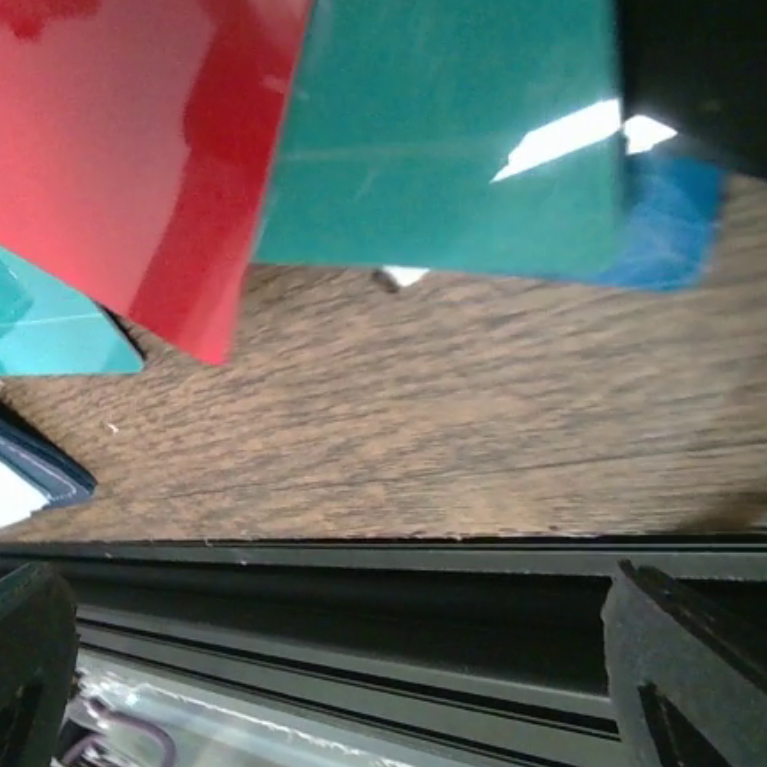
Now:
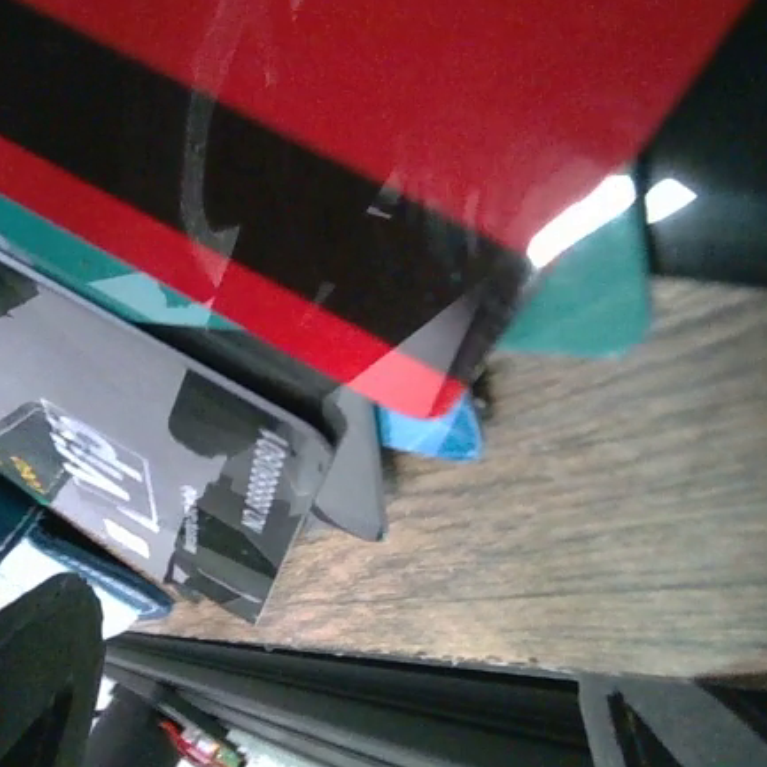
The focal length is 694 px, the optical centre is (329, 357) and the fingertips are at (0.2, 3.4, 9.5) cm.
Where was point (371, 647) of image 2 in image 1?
[355, 531]
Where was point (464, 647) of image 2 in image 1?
[480, 520]
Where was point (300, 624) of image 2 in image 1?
[273, 512]
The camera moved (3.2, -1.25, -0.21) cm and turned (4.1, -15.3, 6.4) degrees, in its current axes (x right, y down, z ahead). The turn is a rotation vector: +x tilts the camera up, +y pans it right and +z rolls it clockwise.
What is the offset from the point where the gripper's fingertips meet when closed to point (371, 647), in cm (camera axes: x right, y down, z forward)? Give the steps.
Same point in image 1: (355, 531)
Lens distortion: small
Corrected for the turn = (355, 531) rotated by (-4.1, 15.3, -6.4) degrees = (574, 580)
Shift in x = 574 - 371 = 203 px
Pixels from centre = 574 - 329 = 245 px
Depth = (focal length · move right - pixels from centre · move ahead) / shift = (694 · 3.2 - 245 · (-0.21)) / 203 = (2220.8 - (-51.45)) / 203 = 2272.25 / 203 = 11.2 cm
Right of the camera = (x - centre x) · depth / focal length = (371 - 329) · 11.2 / 694 = 0.7 cm
Down from the camera = (y - centre y) · depth / focal length = (647 - 357) · 11.2 / 694 = 4.7 cm
From the fingertips = (right, down, depth) - fingertips = (0.7, 4.7, 11.2) - (0.2, 3.4, 9.5) = (0.5, 1.3, 1.7) cm
Between the fingers? no
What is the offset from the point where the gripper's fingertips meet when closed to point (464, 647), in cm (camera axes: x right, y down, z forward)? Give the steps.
Same point in image 1: (480, 520)
Lens distortion: small
Corrected for the turn = (480, 520) rotated by (-4.1, 15.3, -6.4) degrees = (720, 563)
Shift in x = 720 - 464 = 256 px
Pixels from centre = 720 - 329 = 391 px
Depth = (focal length · move right - pixels from centre · move ahead) / shift = (694 · 3.2 - 391 · (-0.21)) / 256 = (2220.8 - (-82.11)) / 256 = 2302.91 / 256 = 9.0 cm
Right of the camera = (x - centre x) · depth / focal length = (464 - 329) · 9.0 / 694 = 1.8 cm
Down from the camera = (y - centre y) · depth / focal length = (647 - 357) · 9.0 / 694 = 3.8 cm
From the fingertips = (right, down, depth) - fingertips = (1.8, 3.8, 9.0) - (0.2, 3.4, 9.5) = (1.6, 0.4, -0.5) cm
Between the fingers? yes
